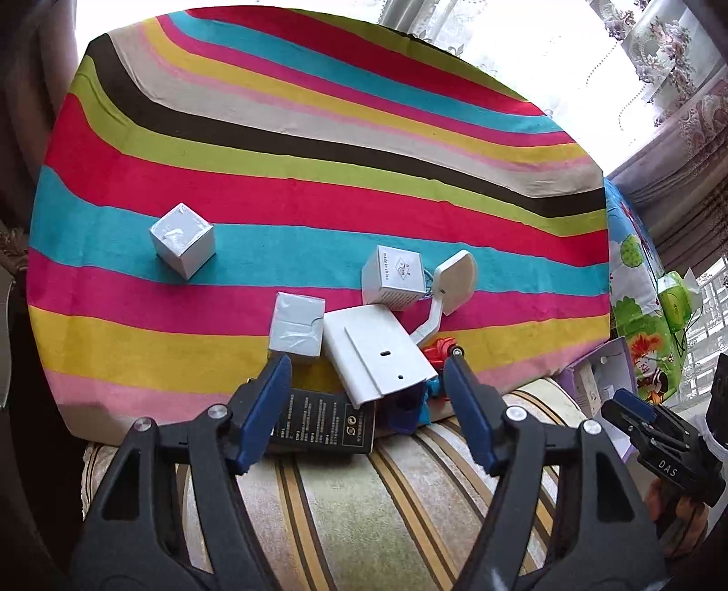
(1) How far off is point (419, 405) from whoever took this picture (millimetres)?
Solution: I'd estimate 189 mm.
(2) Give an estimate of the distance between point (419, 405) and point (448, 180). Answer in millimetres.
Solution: Best guess: 311 mm.
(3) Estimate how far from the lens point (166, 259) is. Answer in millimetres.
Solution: Close to 179 mm.
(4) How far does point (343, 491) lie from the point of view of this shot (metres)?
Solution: Around 0.136 m.
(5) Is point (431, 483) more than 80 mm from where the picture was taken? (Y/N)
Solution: Y
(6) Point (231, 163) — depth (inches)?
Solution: 9.8 in or so.
